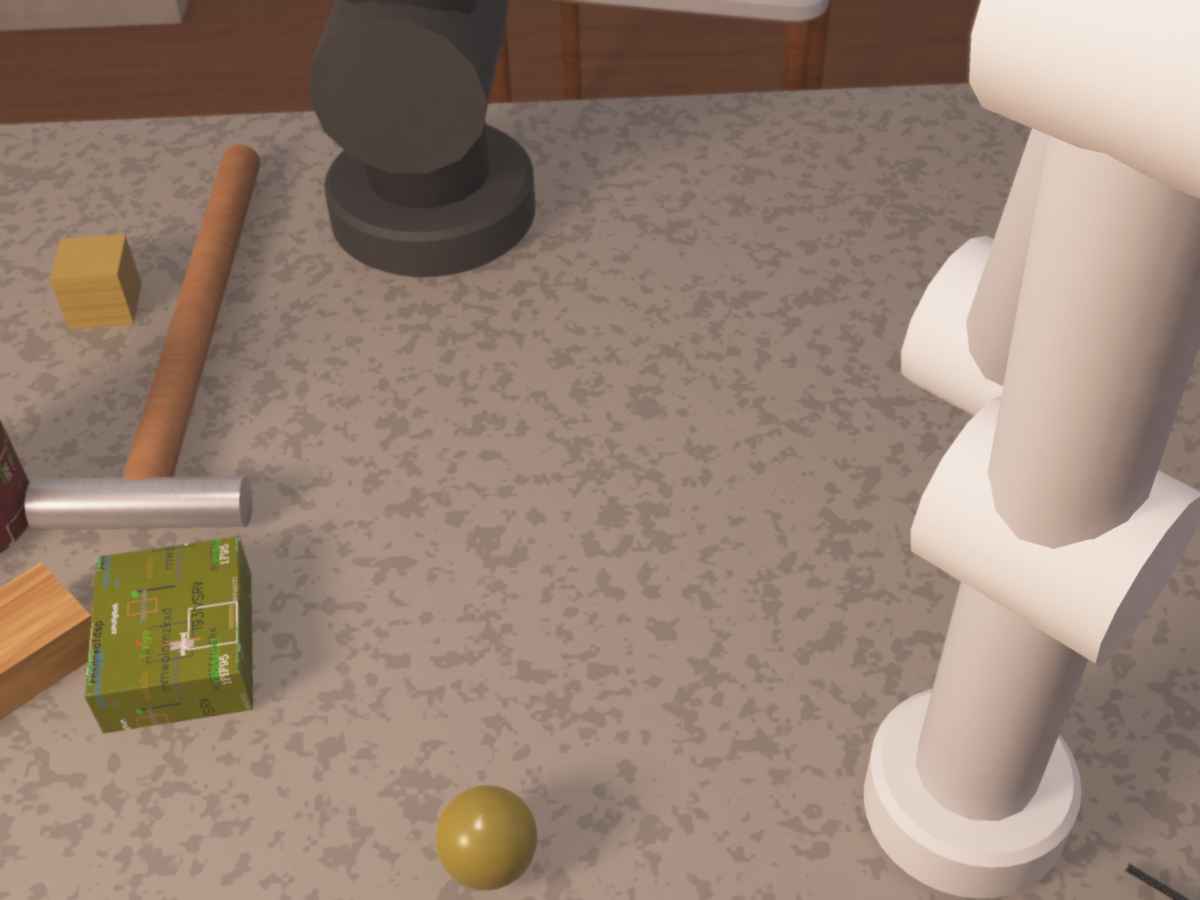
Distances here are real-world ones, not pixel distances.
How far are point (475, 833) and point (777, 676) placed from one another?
17.4 cm

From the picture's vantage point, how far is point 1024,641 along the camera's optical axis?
0.497 metres

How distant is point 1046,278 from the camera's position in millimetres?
383

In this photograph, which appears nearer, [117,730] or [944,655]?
[944,655]

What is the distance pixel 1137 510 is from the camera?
450 millimetres

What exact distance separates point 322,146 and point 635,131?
218 millimetres

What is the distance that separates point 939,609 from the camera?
702 mm

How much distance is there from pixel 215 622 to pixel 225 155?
39.6 cm

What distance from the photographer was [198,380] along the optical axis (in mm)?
807

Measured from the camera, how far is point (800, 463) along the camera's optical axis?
2.533ft

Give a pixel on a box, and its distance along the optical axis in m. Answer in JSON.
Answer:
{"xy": [170, 635], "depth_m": 0.661}

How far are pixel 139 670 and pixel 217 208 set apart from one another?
0.357 meters

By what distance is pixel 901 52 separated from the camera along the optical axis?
2.445m

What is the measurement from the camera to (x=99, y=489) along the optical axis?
732 millimetres

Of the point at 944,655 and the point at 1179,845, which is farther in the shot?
the point at 1179,845

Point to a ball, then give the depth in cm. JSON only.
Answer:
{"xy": [486, 837], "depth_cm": 57.7}

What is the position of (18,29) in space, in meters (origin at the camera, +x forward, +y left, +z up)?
(2.545, 1.038, 0.751)

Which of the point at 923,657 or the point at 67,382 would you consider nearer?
the point at 923,657

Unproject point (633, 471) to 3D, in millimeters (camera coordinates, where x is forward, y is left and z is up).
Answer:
(770, -18, -12)
